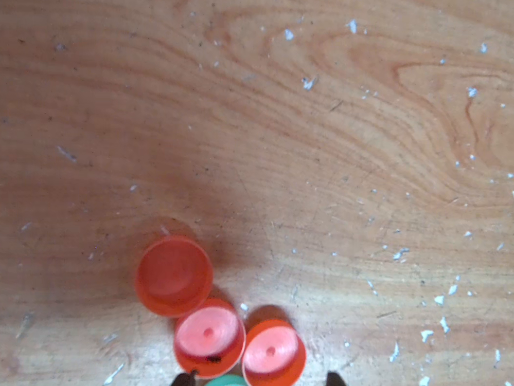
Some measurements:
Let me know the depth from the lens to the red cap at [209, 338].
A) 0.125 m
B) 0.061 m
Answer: A)
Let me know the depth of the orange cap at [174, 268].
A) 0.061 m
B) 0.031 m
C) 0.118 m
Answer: C)
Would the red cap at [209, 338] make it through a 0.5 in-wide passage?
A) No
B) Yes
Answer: A)
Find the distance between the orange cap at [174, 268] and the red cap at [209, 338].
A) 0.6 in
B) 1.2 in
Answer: B)
